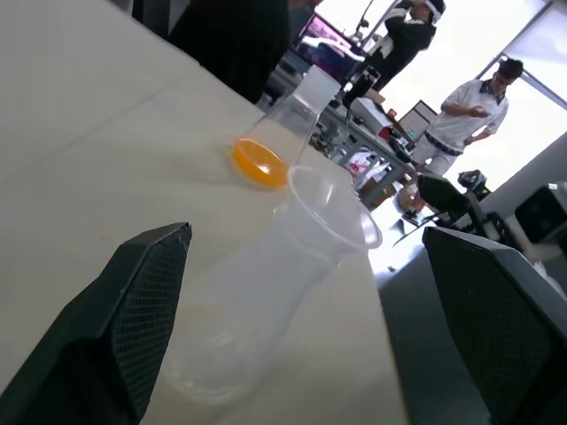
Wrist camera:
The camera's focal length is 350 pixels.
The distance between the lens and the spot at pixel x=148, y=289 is seven centimetres.
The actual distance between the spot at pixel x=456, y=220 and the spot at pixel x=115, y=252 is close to thirty-two centimetres.
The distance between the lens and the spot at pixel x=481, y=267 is seven centimetres.
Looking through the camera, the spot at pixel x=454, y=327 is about eight centimetres away.
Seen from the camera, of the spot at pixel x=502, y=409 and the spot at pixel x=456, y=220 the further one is the spot at pixel x=456, y=220.
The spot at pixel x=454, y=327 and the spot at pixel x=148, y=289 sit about seven centimetres from each other.
